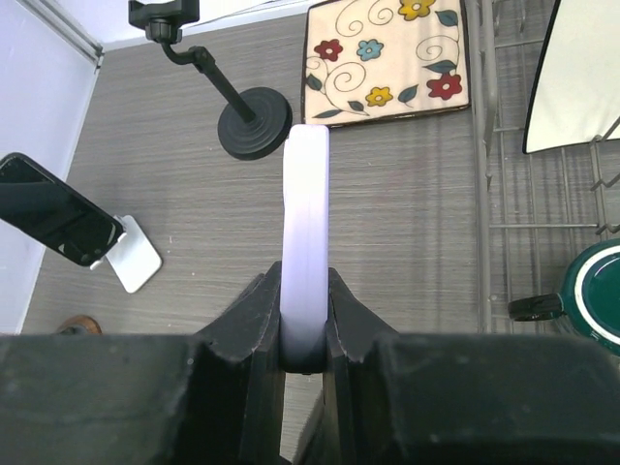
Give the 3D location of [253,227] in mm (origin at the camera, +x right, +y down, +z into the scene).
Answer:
(-76, -6, 497)

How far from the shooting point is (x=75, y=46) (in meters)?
0.722

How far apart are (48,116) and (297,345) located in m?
0.787

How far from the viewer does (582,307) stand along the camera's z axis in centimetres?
25.5

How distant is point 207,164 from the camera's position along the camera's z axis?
21.73 inches

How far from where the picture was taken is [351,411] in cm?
5.5

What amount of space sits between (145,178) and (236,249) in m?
0.209

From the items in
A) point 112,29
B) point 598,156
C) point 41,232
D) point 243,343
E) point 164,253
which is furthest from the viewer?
point 112,29

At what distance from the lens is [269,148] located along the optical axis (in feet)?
1.694

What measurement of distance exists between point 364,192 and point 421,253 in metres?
0.101

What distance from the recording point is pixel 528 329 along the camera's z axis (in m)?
0.368

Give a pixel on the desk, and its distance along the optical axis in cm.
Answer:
(407, 242), 42.9 cm

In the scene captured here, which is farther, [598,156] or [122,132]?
[122,132]

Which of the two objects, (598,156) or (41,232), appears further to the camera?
(41,232)

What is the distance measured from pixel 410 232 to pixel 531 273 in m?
0.128

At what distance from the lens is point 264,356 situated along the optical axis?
0.234 ft

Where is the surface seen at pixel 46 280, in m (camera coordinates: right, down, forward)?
(-0.414, 0.075, 0.585)

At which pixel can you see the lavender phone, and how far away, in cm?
[305, 194], 11.1 cm

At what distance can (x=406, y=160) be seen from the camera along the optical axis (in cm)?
45.8
